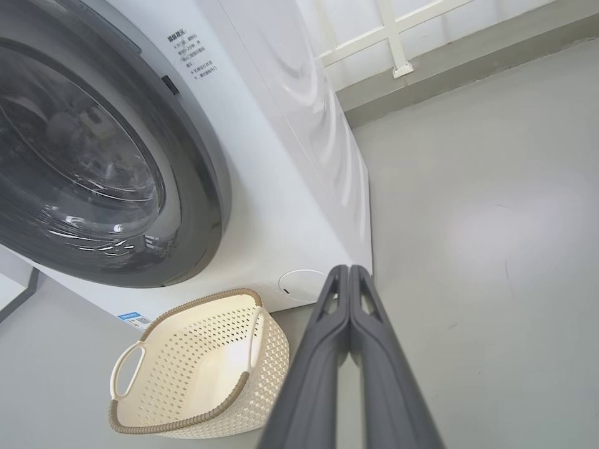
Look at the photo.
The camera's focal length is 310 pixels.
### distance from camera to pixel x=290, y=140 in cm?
~38.5 centimeters

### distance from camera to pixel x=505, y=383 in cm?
~34.9 centimeters

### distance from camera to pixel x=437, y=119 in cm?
~85.8 centimeters

